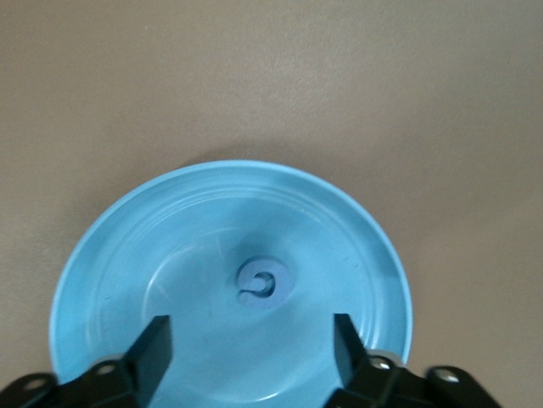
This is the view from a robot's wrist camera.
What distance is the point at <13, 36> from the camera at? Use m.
0.171
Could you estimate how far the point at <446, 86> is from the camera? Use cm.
19.4
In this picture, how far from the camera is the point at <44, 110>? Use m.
0.178
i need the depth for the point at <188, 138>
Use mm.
187
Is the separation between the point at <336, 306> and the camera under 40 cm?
Yes.
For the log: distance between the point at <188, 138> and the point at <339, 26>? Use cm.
10.6
